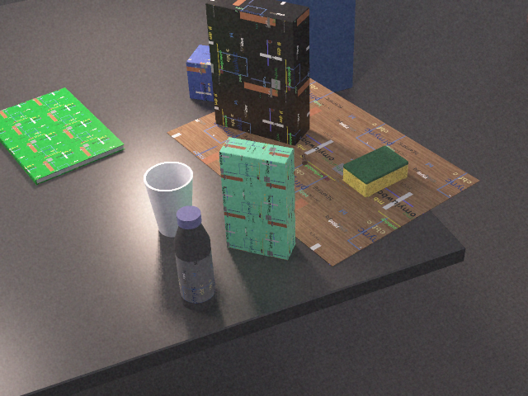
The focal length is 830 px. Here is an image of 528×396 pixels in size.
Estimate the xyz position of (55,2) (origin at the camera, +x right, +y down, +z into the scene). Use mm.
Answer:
(-463, -435, 1837)

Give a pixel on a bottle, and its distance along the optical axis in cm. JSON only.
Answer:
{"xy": [194, 261], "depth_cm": 103.0}

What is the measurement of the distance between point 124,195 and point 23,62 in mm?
503

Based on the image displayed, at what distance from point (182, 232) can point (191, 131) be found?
42.8 cm

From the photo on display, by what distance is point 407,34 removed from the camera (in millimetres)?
3107

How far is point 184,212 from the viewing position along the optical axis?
1013mm

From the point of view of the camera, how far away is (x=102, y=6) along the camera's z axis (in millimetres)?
1812

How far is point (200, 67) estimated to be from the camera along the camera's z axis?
1448mm

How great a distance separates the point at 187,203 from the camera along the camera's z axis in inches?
46.12

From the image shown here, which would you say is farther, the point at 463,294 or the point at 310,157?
the point at 463,294

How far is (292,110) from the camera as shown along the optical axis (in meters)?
1.33

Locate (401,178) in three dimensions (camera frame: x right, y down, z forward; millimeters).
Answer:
(213, -30, 1282)

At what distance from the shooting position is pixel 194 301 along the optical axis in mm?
1075

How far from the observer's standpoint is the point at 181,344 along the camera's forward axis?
1.05 metres

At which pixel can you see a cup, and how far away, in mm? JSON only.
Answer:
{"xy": [168, 198], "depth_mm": 1146}

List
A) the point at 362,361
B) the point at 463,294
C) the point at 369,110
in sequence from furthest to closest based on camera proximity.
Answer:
1. the point at 369,110
2. the point at 463,294
3. the point at 362,361

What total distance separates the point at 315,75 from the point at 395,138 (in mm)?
1384

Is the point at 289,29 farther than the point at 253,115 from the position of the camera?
No

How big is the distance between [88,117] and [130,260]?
0.38 meters
